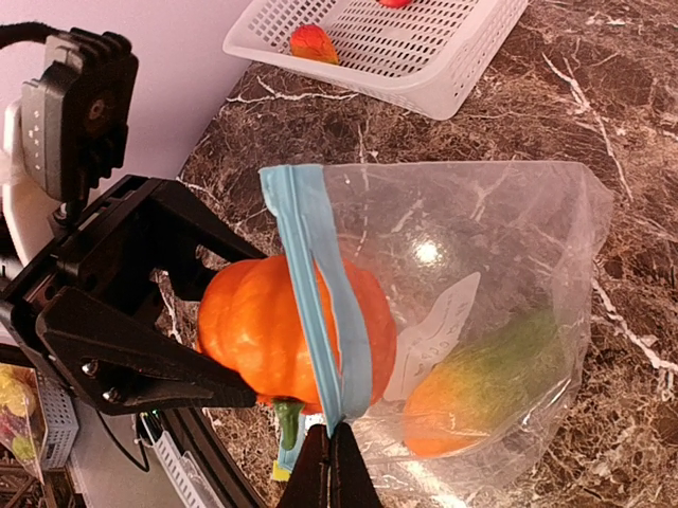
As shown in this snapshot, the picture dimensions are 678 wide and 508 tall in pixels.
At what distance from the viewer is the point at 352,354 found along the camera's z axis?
9.7 centimetres

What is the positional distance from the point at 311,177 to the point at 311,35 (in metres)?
0.40

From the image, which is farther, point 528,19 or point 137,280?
point 528,19

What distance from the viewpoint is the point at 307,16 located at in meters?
0.45

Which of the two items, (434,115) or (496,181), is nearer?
(496,181)

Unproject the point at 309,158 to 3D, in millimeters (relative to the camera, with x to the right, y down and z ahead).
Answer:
(-22, -111, 407)

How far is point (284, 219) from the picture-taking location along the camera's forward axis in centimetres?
9.5

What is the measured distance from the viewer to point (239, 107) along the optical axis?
1.742 feet

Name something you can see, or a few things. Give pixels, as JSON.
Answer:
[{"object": "matt pale-blue plastic zipper strip", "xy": [317, 286]}, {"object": "zip-top bag", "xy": [477, 243]}, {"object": "basket", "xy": [425, 53]}]

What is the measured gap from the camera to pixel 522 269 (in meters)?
0.25

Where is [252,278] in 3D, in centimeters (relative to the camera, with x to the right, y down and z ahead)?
(-2.5, 0.8, 11.7)

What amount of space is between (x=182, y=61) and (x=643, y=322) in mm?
684

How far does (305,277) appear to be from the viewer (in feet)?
0.31

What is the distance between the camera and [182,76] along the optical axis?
532mm

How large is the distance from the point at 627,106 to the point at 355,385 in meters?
0.32

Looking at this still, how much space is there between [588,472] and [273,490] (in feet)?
0.94

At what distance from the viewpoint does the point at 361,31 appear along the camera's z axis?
41.6 centimetres

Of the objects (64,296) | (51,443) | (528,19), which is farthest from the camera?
(51,443)
